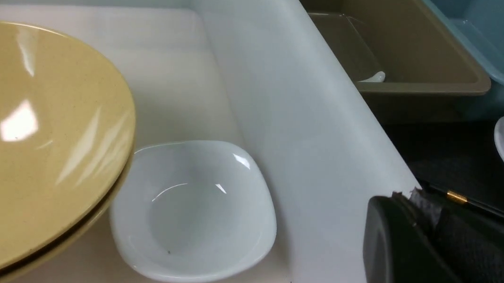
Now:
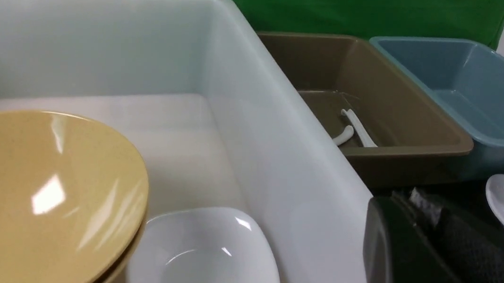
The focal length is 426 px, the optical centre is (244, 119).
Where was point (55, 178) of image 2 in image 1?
[25, 101]
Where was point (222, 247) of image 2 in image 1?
[215, 184]
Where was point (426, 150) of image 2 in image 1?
[442, 89]
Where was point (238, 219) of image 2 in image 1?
[234, 155]
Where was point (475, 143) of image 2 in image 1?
[492, 82]
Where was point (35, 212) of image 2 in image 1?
[4, 138]
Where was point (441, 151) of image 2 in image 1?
[458, 90]
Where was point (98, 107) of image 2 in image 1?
[78, 19]
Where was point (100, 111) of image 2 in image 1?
[80, 24]
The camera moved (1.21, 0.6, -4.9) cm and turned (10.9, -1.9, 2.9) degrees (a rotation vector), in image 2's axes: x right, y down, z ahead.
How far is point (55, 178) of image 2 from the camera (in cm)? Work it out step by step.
Match in image 1: (25, 101)
Lens distortion: small
Without the rotation = (25, 101) rotated by (-10.9, 1.9, -2.9) degrees = (41, 193)
Parallax in y = 193 - 178 = 15 px
Pixels from centre = 193 - 119 = 74 px
Depth = (focal length * move down - pixels from centre * move ahead) / parallax = (426 * 0.6 - 74 * (-4.9)) / 15 = (255.6 - (-362.6)) / 15 = 618.2 / 15 = 41.2 cm
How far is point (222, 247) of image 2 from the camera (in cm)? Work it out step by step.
Match in image 1: (215, 184)
Lens distortion: small
Without the rotation = (215, 184) rotated by (-10.9, 1.9, -2.9) degrees = (234, 271)
Parallax in y = 271 - 247 = 24 px
Pixels from centre = 271 - 119 = 152 px
Depth = (focal length * move down - pixels from centre * move ahead) / parallax = (426 * 0.6 - 152 * (-4.9)) / 24 = (255.6 - (-744.8)) / 24 = 1000.4 / 24 = 41.7 cm
